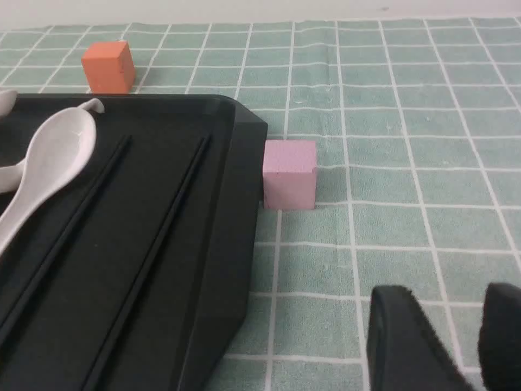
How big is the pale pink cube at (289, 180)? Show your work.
Physical size ≈ 4.7 cm
Edge pixels: (289, 139), (289, 209)
Apparent size = 209 - 139 = 70 px
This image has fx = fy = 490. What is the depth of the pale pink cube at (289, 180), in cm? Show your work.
Depth = focal length · physical size / apparent size = 490 · 4.7 / 70 = 32.9 cm
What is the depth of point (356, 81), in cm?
44.8
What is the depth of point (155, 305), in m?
0.276
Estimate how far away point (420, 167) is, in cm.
35.3
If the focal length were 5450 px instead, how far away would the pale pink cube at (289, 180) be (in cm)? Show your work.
Depth = focal length · physical size / apparent size = 5450 · 4.7 / 70 = 365.9 cm
